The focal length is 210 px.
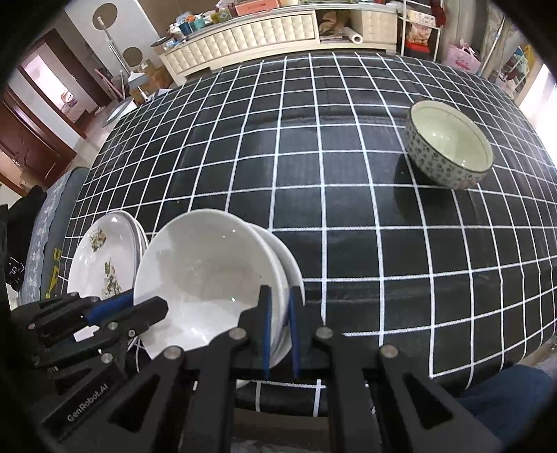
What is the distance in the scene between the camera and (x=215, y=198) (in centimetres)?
23.1

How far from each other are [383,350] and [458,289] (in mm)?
150

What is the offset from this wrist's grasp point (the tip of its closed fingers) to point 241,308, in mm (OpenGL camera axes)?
(-29, -17, -22)

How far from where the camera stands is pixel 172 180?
0.854 feet

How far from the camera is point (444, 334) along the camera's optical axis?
5.19 inches

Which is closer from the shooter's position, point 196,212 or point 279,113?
point 196,212

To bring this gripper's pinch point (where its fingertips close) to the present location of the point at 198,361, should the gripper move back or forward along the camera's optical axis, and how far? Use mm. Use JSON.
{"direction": "back", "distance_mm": 65}

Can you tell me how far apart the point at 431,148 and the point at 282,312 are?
0.577ft

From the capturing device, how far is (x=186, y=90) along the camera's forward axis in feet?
1.21

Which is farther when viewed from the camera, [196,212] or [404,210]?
[404,210]

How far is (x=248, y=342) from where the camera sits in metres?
0.07

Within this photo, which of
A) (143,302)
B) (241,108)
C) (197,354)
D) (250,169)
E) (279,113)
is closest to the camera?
(197,354)

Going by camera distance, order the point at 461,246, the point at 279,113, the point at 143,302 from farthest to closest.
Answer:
the point at 279,113, the point at 461,246, the point at 143,302

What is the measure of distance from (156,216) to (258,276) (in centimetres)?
18.2

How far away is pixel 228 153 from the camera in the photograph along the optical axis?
0.25 m

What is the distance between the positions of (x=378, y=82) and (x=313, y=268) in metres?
0.32

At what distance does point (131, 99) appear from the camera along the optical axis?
1.09 m

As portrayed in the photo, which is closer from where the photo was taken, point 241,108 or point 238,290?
point 238,290

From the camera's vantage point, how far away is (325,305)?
0.551 ft

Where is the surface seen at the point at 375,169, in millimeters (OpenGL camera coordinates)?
(103, 71, -202)

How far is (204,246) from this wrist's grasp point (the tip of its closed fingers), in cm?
6.4

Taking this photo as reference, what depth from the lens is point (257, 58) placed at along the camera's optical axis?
1.14 m

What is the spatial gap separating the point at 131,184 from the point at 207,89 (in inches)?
9.61

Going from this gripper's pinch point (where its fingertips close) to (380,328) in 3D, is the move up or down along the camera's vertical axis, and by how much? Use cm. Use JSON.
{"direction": "down", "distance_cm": 4.0}

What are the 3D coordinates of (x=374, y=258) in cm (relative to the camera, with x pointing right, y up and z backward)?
(8.3, -1.9, -17.3)

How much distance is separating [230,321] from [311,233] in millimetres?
103

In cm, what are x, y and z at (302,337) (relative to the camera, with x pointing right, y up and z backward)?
(0.9, -4.0, -7.8)
